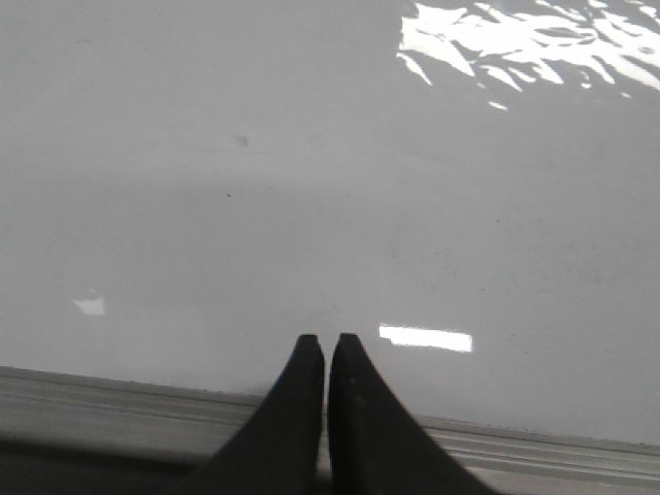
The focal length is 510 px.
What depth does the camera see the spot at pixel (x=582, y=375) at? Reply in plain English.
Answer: The range from the camera to the spot at pixel (x=582, y=375) is 0.154m.
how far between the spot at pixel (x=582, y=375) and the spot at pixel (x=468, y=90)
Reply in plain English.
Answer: The spot at pixel (x=582, y=375) and the spot at pixel (x=468, y=90) are 0.095m apart.
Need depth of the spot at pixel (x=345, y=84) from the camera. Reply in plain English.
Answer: The spot at pixel (x=345, y=84) sits 0.168m from the camera.
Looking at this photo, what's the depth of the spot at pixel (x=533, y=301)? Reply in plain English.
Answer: Along the camera's viewing axis, the spot at pixel (x=533, y=301) is 0.157m out.
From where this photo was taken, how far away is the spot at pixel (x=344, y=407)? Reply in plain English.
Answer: Measured from the camera, the spot at pixel (x=344, y=407) is 0.084m away.
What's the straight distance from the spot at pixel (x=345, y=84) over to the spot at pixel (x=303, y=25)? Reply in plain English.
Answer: Measured point to point, the spot at pixel (x=345, y=84) and the spot at pixel (x=303, y=25) are 0.025m apart.
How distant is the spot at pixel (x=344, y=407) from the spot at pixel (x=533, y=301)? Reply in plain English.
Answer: The actual distance between the spot at pixel (x=533, y=301) and the spot at pixel (x=344, y=407) is close to 0.095m.
